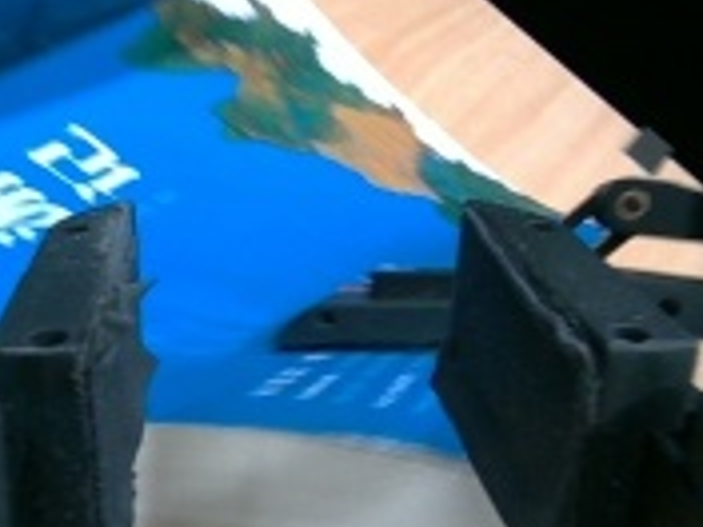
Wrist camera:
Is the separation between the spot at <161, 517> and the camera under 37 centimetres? Yes
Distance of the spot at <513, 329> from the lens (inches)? Looks like 3.8 inches.
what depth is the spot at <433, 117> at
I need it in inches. Estimated at 15.8 inches.
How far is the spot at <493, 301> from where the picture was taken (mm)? 102 millimetres from the camera.
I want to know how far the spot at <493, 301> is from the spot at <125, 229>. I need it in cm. Looks like 4.6 centimetres.
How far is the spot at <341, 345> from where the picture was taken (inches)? It's roughly 7.4 inches from the lens.
